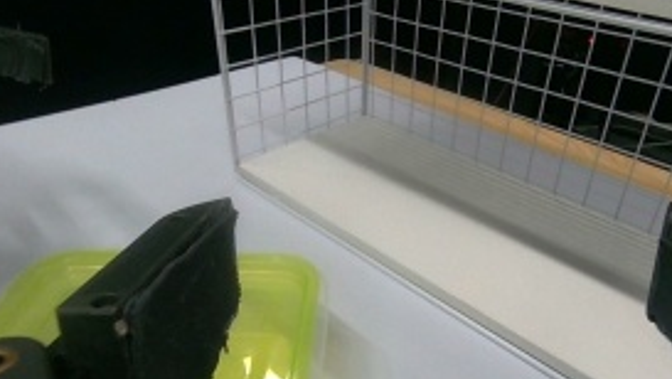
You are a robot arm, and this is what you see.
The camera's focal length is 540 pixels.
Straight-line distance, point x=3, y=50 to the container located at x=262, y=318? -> Between point x=3, y=50 and the container located at x=262, y=318, the distance is 194 millimeters.
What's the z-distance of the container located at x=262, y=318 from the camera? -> Looking through the camera, the container located at x=262, y=318 is about 302 millimeters away.
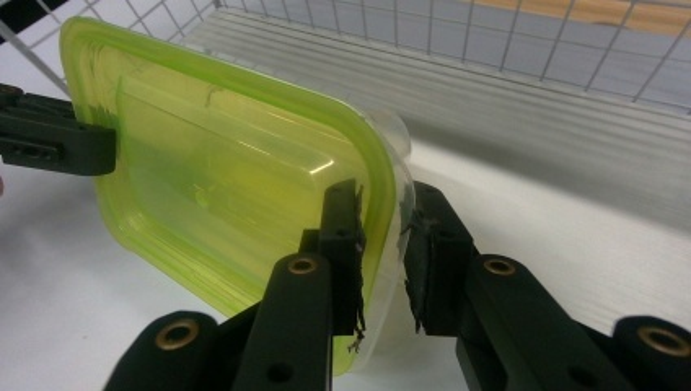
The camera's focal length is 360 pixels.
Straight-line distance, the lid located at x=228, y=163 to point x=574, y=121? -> Between the lid located at x=228, y=163 and point x=574, y=121, the distance is 193 millimeters.
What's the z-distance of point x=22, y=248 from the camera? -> Looking through the camera, point x=22, y=248 is about 232 millimeters away.
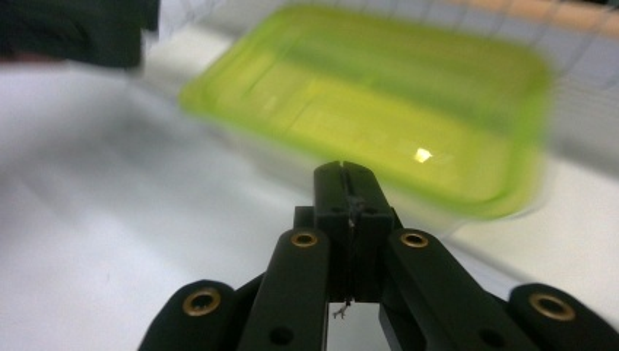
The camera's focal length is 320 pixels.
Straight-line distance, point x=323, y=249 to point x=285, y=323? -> Between point x=323, y=249 and point x=285, y=323, the distance is 21 millimeters.
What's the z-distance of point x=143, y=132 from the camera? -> Looking through the camera, point x=143, y=132 is about 240 millimeters away.
